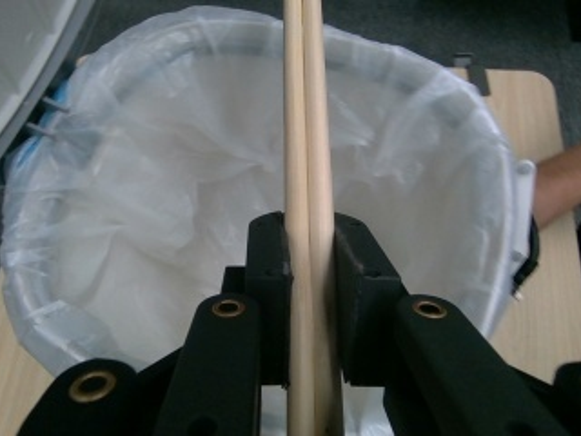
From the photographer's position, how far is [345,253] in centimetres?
8.7

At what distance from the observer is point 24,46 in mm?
157

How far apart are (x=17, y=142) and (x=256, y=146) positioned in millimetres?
152

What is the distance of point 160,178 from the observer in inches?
9.94

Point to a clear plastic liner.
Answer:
[157, 198]

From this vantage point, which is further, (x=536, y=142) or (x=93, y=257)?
(x=536, y=142)

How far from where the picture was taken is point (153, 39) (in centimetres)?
20.3

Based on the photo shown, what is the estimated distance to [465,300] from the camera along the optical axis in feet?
0.52

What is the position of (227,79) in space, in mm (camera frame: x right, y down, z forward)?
(-36, -80, 225)

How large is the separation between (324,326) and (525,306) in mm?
374

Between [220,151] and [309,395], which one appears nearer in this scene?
[309,395]

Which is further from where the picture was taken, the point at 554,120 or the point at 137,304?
the point at 554,120

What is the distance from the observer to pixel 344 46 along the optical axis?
0.20m

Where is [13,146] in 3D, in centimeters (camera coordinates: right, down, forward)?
(-12.3, -3.2, 16.7)

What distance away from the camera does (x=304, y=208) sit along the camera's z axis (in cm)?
10.3

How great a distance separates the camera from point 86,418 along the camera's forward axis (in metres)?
0.05

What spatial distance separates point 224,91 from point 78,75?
79 mm
